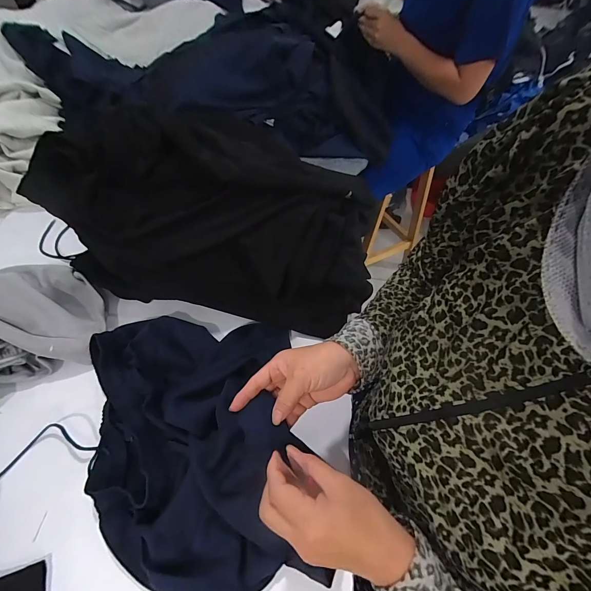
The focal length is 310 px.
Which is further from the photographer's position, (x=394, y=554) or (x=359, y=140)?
(x=359, y=140)

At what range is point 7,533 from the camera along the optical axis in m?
0.366

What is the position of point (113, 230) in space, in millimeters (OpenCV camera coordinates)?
(-274, -96, 443)

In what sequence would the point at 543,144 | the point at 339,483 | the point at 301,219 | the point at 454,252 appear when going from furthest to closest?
the point at 301,219 → the point at 454,252 → the point at 339,483 → the point at 543,144

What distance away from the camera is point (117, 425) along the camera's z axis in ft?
1.401

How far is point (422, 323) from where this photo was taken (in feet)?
0.998

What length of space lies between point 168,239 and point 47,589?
1.542ft

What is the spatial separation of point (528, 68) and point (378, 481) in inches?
87.54

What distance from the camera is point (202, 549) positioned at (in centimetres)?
35.5

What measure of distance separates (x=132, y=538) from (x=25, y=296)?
0.408 m

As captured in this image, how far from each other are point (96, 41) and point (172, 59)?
532 millimetres

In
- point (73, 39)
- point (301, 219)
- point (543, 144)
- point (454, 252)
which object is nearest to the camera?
point (543, 144)

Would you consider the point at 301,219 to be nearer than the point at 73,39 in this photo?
Yes

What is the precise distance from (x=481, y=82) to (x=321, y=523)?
109.2 centimetres

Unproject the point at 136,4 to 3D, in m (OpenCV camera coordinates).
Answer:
(-0.532, -0.964, 1.007)

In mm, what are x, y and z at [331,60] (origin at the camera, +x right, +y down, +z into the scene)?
(93, -631, 847)

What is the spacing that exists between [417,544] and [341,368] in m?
0.153

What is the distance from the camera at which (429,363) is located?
0.936ft

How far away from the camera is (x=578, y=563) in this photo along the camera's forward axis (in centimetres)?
18.0

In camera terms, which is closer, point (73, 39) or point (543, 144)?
point (543, 144)

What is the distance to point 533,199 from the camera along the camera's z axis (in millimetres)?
226

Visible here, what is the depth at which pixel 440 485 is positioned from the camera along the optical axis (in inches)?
9.76

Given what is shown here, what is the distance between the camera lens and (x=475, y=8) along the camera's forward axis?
81.1 centimetres
